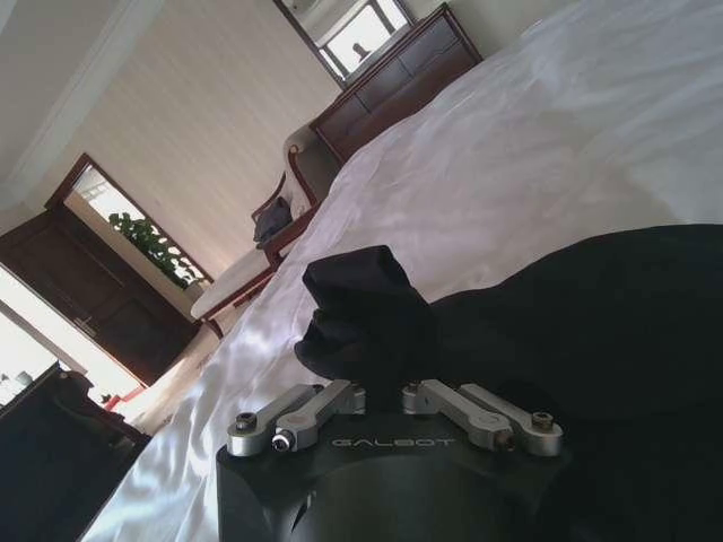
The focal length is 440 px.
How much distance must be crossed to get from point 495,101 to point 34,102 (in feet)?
13.329

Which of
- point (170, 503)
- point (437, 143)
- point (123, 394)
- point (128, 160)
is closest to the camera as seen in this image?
point (170, 503)

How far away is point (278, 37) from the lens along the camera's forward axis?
3.261 meters

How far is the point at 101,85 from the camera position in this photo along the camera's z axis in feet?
12.126

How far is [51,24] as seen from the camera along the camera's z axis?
2.923 meters

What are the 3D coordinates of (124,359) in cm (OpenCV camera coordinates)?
(-230.6, 85.2, 439.0)

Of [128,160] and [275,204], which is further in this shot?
[128,160]

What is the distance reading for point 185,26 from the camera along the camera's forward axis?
11.004 ft

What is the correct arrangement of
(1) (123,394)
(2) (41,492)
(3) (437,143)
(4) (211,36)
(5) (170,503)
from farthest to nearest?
(1) (123,394), (4) (211,36), (2) (41,492), (3) (437,143), (5) (170,503)

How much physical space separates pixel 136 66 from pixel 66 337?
8.705 feet

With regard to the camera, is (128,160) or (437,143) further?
(128,160)

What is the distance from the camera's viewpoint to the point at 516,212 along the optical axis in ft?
1.379

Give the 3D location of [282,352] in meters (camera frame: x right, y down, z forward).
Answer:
(-0.087, 0.094, 0.528)

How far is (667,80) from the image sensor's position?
40.6 centimetres

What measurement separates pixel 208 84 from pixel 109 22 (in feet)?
2.681

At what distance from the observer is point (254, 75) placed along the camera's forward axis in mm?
3436

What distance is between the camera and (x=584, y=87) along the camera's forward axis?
523 mm

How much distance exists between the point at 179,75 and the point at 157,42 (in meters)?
0.273

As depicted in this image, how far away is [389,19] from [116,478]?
12.001 feet

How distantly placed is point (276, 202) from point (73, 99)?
80.14 inches

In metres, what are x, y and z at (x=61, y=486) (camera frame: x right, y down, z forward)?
(-1.852, 1.334, 2.761)

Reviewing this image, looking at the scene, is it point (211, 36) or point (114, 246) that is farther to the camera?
point (114, 246)

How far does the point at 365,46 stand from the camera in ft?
10.260
